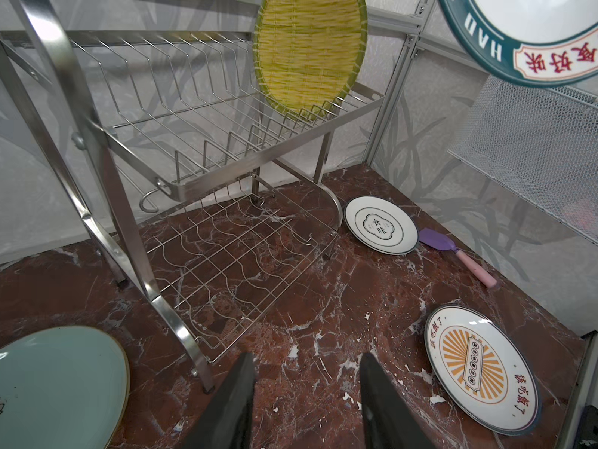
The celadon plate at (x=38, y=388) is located forty-three centimetres from the end effector's fingertips.
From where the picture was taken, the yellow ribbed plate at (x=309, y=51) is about thirty-five centimetres away.
